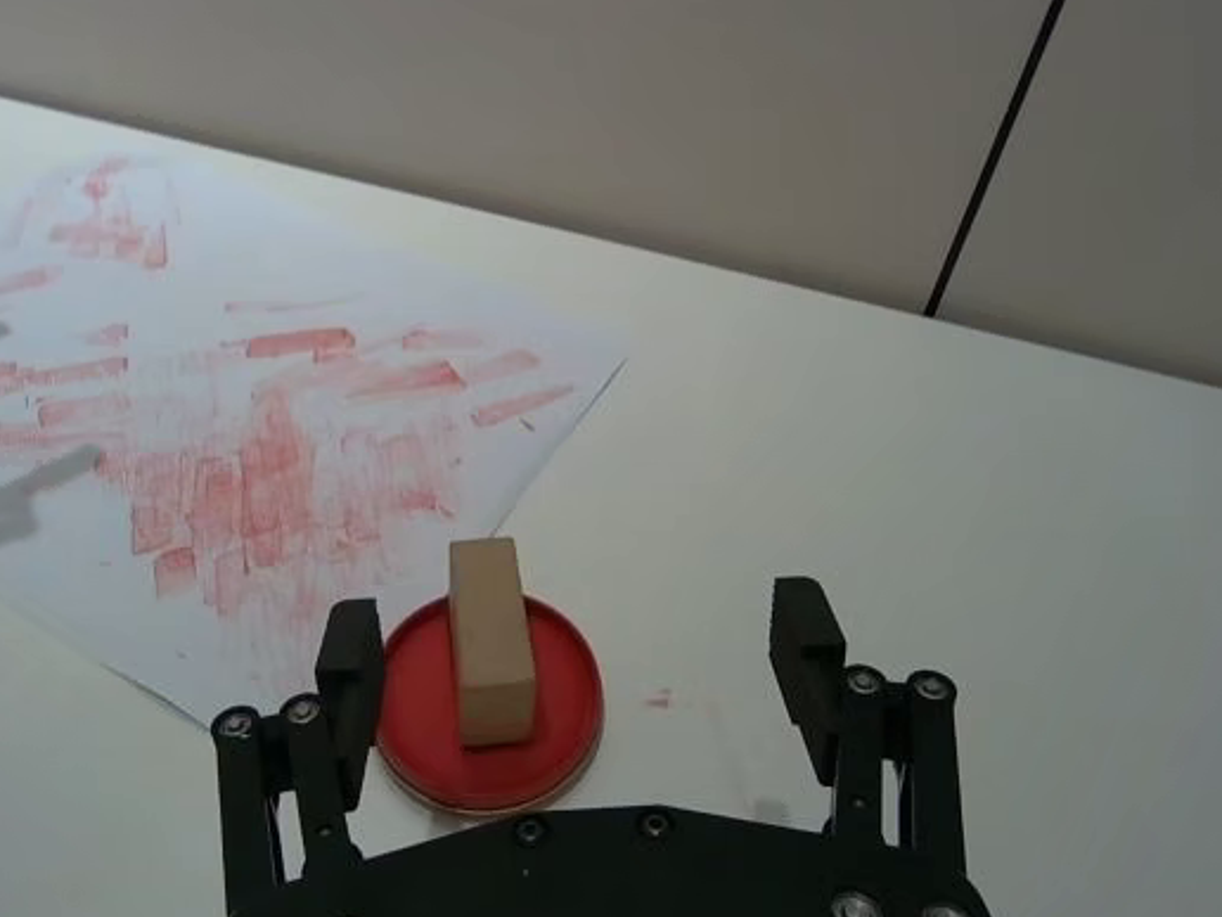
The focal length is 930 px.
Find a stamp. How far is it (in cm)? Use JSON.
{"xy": [486, 638], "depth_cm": 23.4}
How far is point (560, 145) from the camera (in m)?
0.433
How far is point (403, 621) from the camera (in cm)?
26.6
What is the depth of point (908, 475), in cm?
34.5
